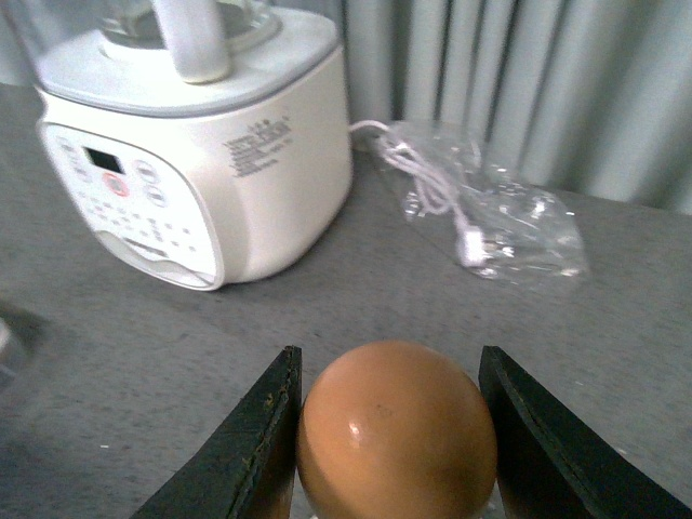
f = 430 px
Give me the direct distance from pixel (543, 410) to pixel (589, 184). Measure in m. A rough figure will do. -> Close to 0.47 meters.
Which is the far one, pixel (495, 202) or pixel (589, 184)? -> That's pixel (589, 184).
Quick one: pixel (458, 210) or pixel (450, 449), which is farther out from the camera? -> It would be pixel (458, 210).
